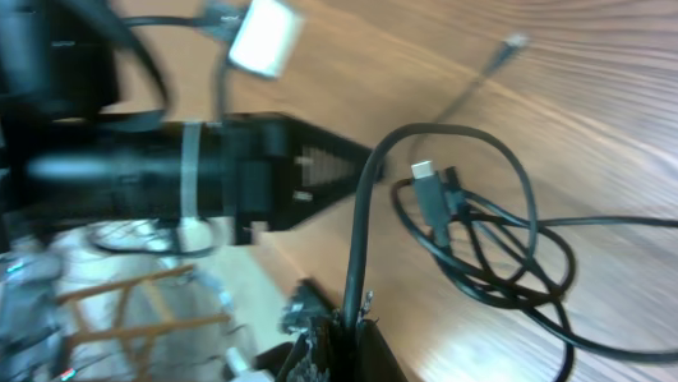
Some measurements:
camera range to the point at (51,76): 0.186 m.
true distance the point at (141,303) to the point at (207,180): 2.375 m.
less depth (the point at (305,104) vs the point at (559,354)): The point at (559,354).
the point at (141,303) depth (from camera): 2.281 m.
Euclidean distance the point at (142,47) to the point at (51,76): 0.044 m.
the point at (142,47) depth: 0.212 m.
